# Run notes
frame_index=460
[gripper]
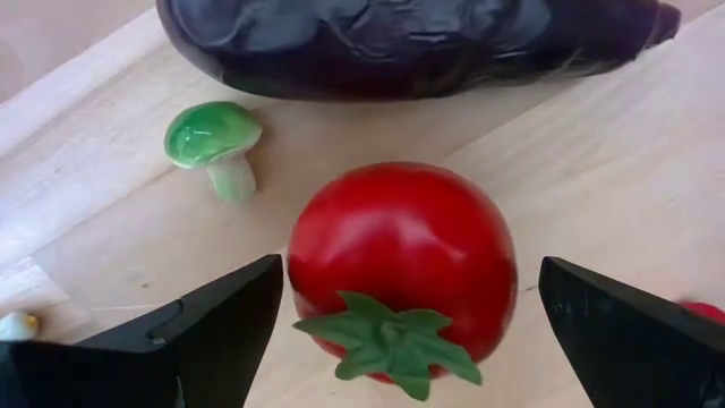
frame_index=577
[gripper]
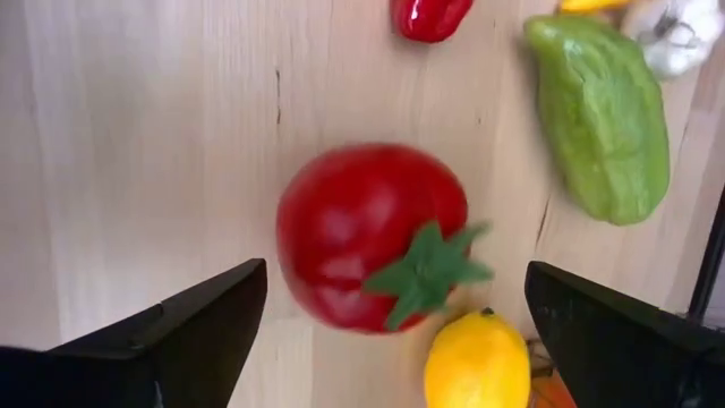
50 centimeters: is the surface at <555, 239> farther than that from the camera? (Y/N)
N.

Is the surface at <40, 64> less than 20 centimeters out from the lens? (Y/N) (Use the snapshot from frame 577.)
Y.

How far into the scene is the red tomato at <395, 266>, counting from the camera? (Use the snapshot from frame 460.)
Around 9.8 centimeters.

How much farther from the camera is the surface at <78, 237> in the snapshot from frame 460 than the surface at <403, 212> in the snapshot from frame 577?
2.6 centimeters.

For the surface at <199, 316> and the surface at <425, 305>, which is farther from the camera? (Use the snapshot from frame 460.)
The surface at <425, 305>.

